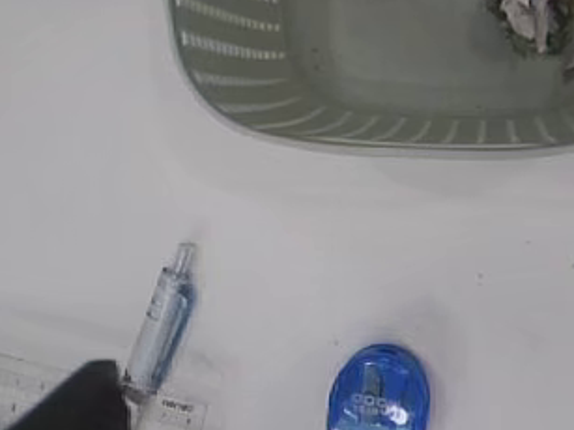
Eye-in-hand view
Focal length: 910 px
sensor-to-surface at (434,184) distance - 34 cm
line length the blue sharpener at (380,404) to the surface at (73,387) - 23 cm
est. distance the surface at (498,397) to the surface at (397,129) - 11 cm
more distant of the surface at (12,406) / the surface at (397,129) - the surface at (12,406)
the blue sharpener at (380,404) observed depth - 33 cm
the surface at (159,335) depth from viewpoint - 36 cm
range to the surface at (498,397) - 34 cm
